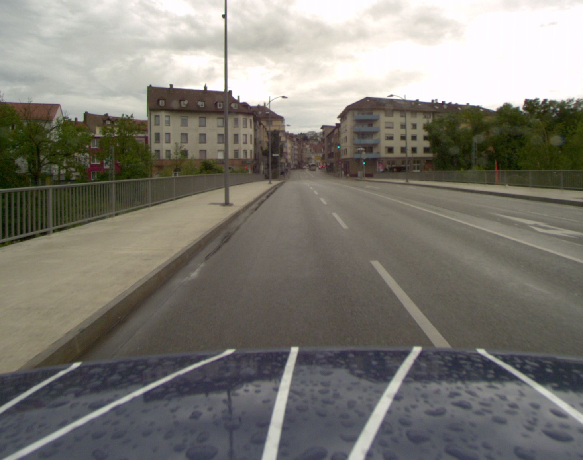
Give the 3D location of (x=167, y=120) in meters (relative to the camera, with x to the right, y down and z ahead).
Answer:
(-22.67, -19.75, 63.75)

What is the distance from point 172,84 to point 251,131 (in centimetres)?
1784

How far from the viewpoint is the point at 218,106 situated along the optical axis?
221 feet

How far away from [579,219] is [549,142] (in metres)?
23.8

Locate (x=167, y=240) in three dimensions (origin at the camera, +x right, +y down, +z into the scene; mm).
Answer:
(-2605, 186, 7797)

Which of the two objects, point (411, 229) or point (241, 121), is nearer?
point (411, 229)

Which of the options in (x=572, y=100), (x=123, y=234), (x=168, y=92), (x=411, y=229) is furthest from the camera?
(x=572, y=100)

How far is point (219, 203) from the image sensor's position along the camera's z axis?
15039 mm

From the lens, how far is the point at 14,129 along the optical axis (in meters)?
47.1

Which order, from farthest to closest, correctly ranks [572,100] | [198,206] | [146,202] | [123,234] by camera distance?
[572,100] > [198,206] > [146,202] > [123,234]

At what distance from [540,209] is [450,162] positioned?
59660 mm

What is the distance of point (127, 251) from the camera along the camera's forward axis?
673cm

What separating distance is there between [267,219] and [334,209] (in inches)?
110

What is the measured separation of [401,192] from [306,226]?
12.4 meters

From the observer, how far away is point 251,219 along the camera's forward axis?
11.7m

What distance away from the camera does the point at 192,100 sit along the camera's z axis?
220 ft

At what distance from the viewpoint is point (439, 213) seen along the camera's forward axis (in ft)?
37.5

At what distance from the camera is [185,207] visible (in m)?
13.5

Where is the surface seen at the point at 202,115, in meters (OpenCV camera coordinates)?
(-16.97, -21.67, 66.31)

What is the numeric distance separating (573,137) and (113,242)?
1390 inches

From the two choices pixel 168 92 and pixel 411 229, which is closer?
pixel 411 229

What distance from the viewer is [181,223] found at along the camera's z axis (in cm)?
989

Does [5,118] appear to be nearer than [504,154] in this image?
Yes
